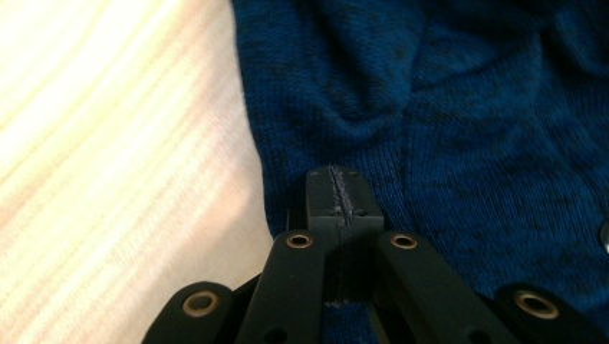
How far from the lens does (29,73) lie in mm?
118

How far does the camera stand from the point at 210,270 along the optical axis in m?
0.11

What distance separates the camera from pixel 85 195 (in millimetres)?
112

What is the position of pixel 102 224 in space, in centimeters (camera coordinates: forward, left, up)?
(11.1, 7.2, -1.9)

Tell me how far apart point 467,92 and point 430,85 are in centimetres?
1.4

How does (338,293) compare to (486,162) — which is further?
(486,162)

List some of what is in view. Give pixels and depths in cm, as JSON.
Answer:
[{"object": "bare tabletop", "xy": [108, 178], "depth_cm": 11.4}, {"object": "knit", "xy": [447, 144], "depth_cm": 10.7}]

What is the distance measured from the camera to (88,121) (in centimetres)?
11.6

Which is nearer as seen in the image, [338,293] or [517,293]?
[517,293]

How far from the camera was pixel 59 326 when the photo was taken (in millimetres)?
105

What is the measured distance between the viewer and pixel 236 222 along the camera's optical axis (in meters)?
0.11

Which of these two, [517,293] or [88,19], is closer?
[517,293]

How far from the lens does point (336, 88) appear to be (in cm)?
10.5

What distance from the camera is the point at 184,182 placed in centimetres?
11.5

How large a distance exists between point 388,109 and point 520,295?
0.06 meters

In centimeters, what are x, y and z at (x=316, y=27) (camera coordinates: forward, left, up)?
(10.7, -0.4, 5.0)

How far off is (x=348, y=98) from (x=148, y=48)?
8.2 cm

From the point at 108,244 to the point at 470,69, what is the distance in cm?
14.4
